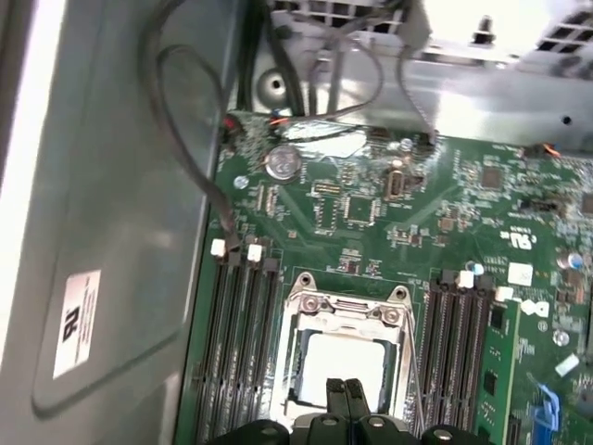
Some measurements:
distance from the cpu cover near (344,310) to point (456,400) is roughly 0.080m
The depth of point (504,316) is 0.187m.
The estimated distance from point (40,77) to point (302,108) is 0.176m.
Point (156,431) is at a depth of 0.200m.
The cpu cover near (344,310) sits 0.209m from the camera.
